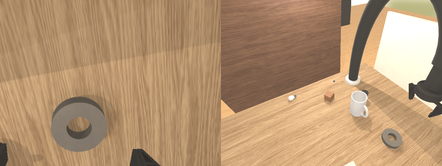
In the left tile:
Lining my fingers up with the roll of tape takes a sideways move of 0.5in to the right.
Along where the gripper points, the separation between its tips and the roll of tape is 5.8in.
